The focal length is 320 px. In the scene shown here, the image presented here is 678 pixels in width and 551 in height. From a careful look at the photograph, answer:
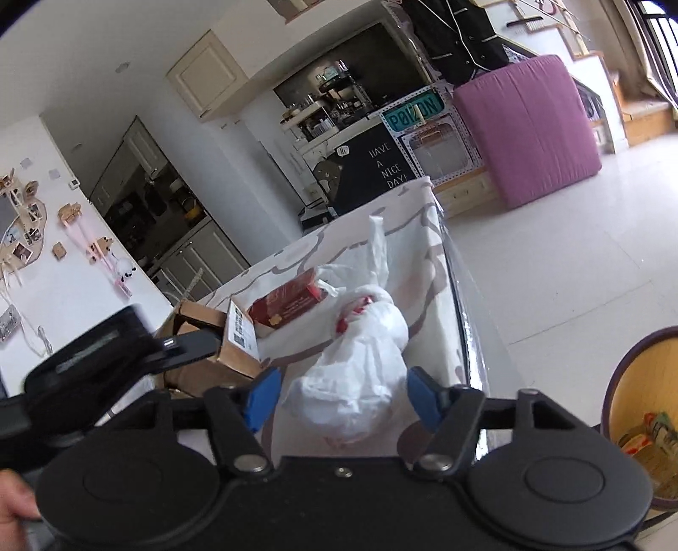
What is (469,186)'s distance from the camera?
1.848m

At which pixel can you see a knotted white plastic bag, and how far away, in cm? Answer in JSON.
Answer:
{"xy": [360, 360], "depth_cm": 13.0}

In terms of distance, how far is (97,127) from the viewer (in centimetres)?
155.6

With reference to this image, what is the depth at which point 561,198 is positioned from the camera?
1441mm

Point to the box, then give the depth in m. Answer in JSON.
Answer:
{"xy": [237, 335], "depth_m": 0.289}

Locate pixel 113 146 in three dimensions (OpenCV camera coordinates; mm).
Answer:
(-2134, -1379, 2100)

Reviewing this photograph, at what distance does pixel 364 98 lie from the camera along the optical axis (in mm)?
1792

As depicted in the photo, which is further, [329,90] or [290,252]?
[329,90]

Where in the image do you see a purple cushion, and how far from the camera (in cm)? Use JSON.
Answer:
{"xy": [530, 127], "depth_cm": 134.0}

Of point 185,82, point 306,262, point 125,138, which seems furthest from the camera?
point 125,138

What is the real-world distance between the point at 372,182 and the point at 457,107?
0.778 m

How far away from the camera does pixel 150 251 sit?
3.339 meters

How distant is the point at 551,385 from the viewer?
2.673 feet

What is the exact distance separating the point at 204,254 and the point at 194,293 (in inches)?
20.98

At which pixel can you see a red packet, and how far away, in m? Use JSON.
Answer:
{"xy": [288, 303], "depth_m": 0.345}

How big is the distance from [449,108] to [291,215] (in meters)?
1.467

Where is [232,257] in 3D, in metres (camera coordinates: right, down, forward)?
(-0.977, -0.338, 2.606)

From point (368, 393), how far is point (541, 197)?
1.941 meters

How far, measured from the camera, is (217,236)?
2.508m

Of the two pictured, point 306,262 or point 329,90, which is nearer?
point 306,262

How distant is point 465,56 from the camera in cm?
130.6

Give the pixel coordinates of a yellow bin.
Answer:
[644, 407]
